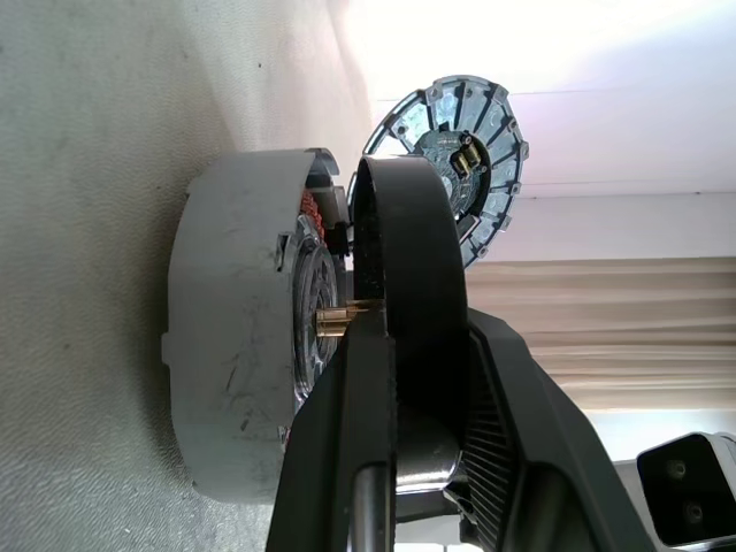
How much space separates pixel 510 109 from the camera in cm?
17.6

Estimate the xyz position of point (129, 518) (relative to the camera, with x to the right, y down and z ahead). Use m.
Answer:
(-0.049, 0.050, 0.093)

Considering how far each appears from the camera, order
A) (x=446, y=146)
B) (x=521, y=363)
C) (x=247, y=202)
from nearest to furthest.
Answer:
(x=521, y=363) < (x=247, y=202) < (x=446, y=146)

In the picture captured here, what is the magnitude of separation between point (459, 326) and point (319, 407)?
0.03m

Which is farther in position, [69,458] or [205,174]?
[205,174]

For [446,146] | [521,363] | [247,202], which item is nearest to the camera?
[521,363]

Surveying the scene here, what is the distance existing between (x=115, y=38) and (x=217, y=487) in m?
0.10

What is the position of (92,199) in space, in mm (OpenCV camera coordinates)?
(-51, -15, 83)

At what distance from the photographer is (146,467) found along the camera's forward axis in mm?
98

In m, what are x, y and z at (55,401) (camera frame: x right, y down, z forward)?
(-0.051, 0.020, 0.074)

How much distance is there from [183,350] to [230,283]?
18 mm

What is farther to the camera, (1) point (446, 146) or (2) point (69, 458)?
(1) point (446, 146)

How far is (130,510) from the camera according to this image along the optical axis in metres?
0.09

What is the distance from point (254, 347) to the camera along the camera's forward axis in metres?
0.09

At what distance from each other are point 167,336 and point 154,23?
7.3cm

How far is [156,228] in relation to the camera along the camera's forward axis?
0.10 metres

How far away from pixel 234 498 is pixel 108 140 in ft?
0.28

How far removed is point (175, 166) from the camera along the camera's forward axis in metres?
0.11

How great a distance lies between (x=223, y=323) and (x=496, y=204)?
143mm

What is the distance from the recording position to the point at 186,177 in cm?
11.8

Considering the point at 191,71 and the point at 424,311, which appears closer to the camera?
the point at 424,311

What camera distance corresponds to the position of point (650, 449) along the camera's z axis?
0.706 ft

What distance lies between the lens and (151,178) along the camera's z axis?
0.332 ft
